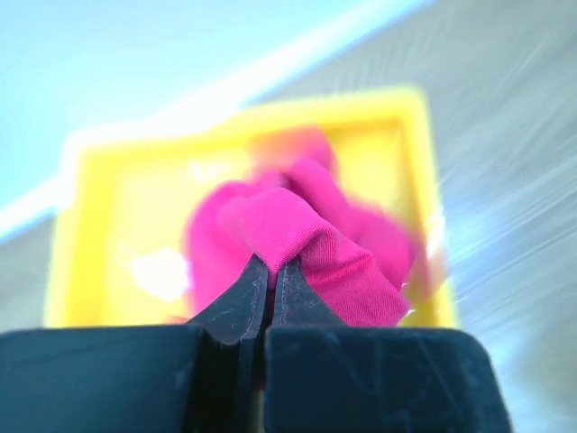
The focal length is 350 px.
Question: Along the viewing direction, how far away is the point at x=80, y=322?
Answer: In this image, the depth of the point at x=80, y=322 is roughly 37.0 centimeters.

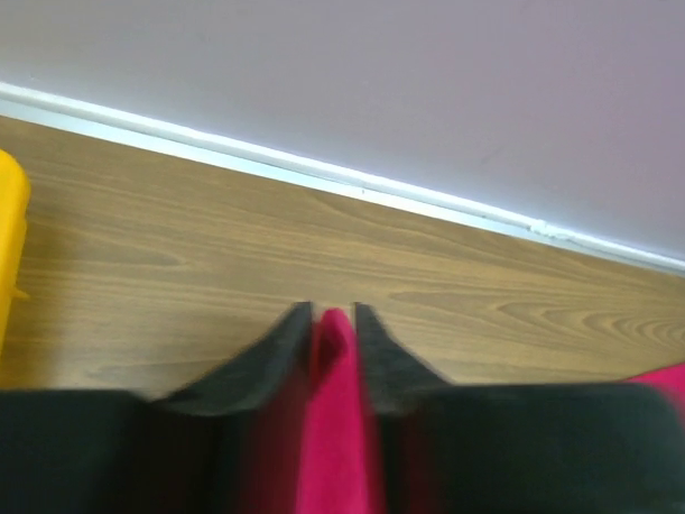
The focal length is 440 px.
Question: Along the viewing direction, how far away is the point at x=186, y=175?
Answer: In this image, the depth of the point at x=186, y=175 is roughly 29.6 centimeters.

